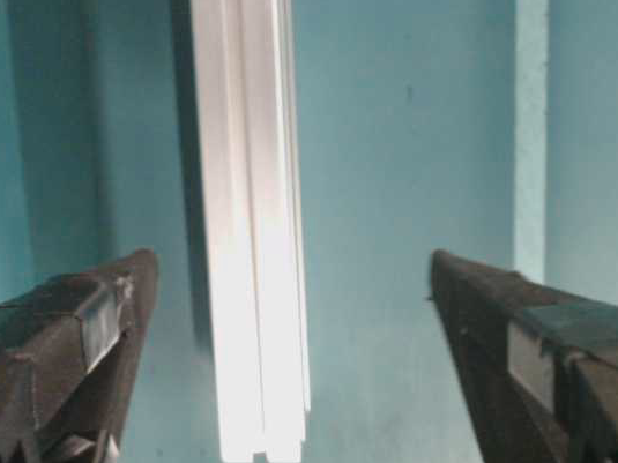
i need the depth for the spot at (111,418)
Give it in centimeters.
Roughly 12.7 cm from the viewpoint.
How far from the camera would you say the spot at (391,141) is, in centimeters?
Depth: 29.4 cm.
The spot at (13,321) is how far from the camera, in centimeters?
It's about 10.1 cm away.
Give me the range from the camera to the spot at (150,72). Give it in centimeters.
The depth is 30.3 cm.
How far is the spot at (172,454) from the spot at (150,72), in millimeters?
Close to 166 mm.
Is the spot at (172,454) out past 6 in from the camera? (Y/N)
Y.
